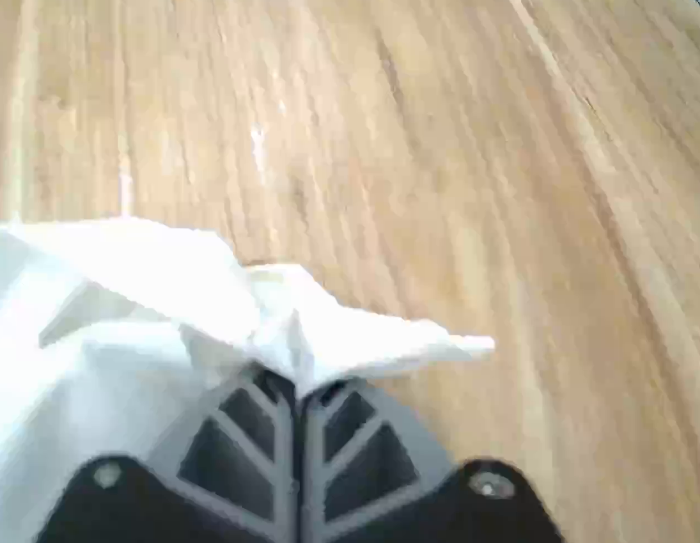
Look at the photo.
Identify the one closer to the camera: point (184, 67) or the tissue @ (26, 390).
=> The tissue @ (26, 390)
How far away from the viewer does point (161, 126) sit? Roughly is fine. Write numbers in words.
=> One hundred thirty-nine millimetres
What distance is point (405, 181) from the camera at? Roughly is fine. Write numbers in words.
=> One hundred forty-nine millimetres
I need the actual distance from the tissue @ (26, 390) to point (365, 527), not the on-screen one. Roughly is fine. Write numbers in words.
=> Seventy-eight millimetres
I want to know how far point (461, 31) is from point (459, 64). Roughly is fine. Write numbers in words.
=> Fifteen millimetres
